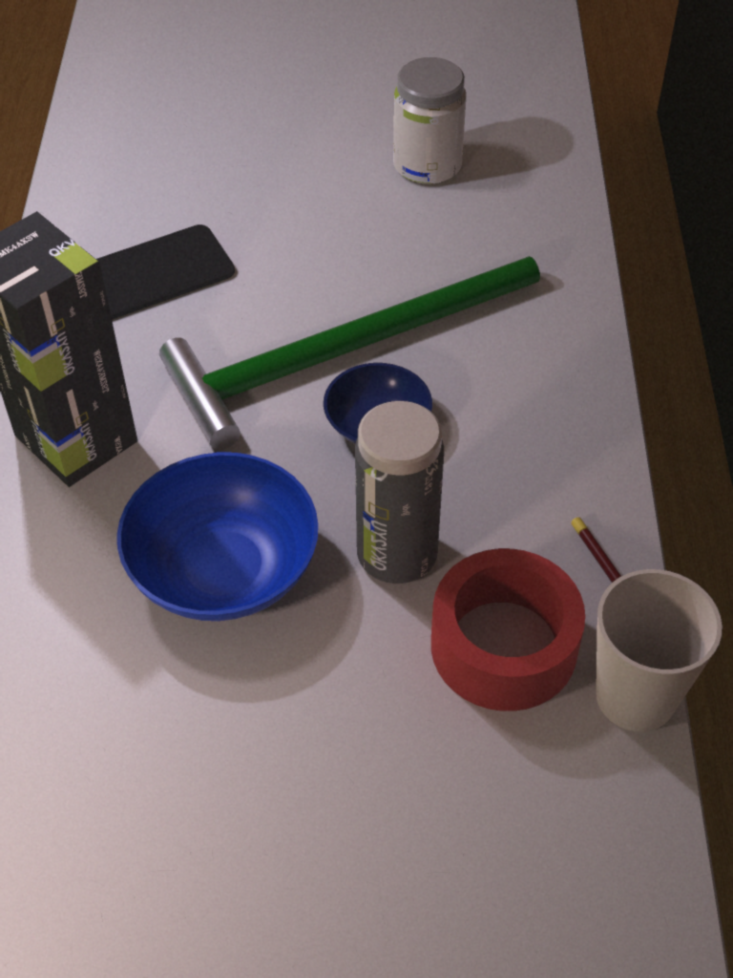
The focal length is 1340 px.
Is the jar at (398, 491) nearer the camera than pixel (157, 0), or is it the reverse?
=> jar at (398, 491)
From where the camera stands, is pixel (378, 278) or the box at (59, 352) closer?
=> box at (59, 352)
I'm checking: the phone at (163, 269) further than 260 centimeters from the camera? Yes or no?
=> no
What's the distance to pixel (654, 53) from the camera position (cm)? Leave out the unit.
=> 274.0
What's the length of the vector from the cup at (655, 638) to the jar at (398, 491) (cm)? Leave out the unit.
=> 20.8
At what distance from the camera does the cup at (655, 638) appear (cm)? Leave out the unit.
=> 93.4
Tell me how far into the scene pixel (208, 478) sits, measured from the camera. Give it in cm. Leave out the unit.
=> 103.3
